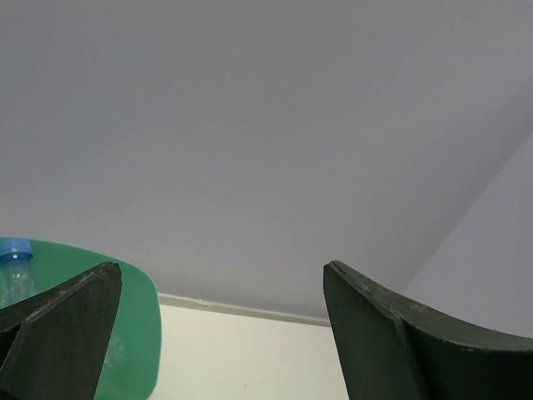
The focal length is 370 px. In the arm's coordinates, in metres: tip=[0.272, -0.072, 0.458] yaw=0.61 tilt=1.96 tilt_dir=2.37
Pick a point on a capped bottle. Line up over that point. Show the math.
Capped bottle: pixel (16, 269)
Spot straight below the gripper: below the image
Gap right in the image ≈ -0.152 m
Gap up in the image ≈ 0.194 m
Image right, in the arm's axes = (cos(yaw), sin(yaw)) = (cos(0.61), sin(0.61)) = (0.820, 0.573)
Image up, in the arm's axes = (-sin(yaw), cos(yaw)) = (-0.573, 0.820)
Move = gap right * image right + gap up * image up = -0.152 * (0.820, 0.573) + 0.194 * (-0.573, 0.820) = (-0.236, 0.072) m
Goal = tip + move = (0.272, -0.072) + (-0.236, 0.072) = (0.036, 0.000) m
Distance to move = sqrt((-0.236)^2 + 0.072^2) = 0.247 m
Lined up before moving (within 0.02 m)? 0.247 >= 0.02, so no
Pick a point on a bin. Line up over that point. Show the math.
Bin: pixel (136, 353)
Spot straight below the gripper: below the image
Gap right in the image ≈ -0.004 m
Gap up in the image ≈ 0.187 m
Image right, in the arm's axes = (cos(yaw), sin(yaw)) = (cos(0.61), sin(0.61)) = (0.820, 0.573)
Image up, in the arm's axes = (-sin(yaw), cos(yaw)) = (-0.573, 0.820)
Move = gap right * image right + gap up * image up = -0.004 * (0.820, 0.573) + 0.187 * (-0.573, 0.820) = (-0.110, 0.151) m
Goal = tip + move = (0.272, -0.072) + (-0.110, 0.151) = (0.162, 0.079) m
Distance to move = sqrt((-0.110)^2 + 0.151^2) = 0.187 m
Lined up before moving (within 0.02 m)? 0.187 >= 0.02, so no
